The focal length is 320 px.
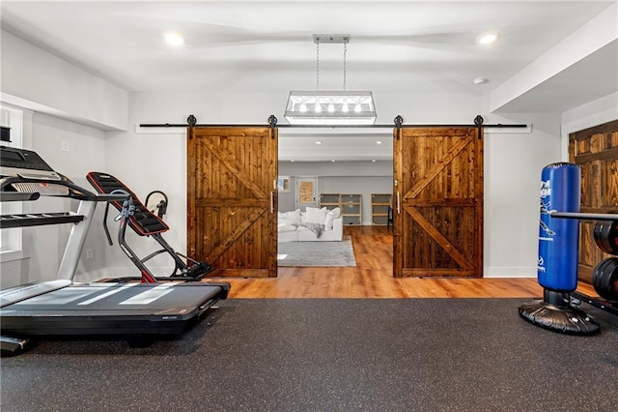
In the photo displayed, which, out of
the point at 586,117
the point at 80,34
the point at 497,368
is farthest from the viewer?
the point at 586,117

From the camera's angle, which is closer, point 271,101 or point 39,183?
point 39,183

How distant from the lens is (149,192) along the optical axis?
4.28 meters

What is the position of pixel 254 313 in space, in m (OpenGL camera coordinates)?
(-0.47, -0.92, -2.71)

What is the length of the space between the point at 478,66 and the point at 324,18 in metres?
1.87

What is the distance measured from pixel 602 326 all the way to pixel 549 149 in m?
2.57

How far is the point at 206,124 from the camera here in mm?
4207

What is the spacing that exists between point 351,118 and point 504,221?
260 cm

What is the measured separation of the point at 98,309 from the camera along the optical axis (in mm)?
2178

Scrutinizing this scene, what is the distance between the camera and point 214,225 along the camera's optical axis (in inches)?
166

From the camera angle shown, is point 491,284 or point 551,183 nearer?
point 551,183

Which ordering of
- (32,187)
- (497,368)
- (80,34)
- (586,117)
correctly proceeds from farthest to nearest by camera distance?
(586,117) → (80,34) → (32,187) → (497,368)

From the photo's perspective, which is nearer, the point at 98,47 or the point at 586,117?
the point at 98,47

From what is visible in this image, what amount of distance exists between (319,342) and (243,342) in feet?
1.67

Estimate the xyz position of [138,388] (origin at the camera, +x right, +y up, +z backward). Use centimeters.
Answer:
(-87, -93, -162)

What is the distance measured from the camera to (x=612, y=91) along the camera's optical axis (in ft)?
10.9

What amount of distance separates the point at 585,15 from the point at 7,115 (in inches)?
198

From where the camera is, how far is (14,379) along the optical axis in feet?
5.55

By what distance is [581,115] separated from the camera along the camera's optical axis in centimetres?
381

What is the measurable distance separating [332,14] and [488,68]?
6.49 ft

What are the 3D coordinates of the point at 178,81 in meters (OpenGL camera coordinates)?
(-1.58, 1.49, -3.83)

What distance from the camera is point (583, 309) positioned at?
2.75 m

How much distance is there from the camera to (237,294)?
3361mm
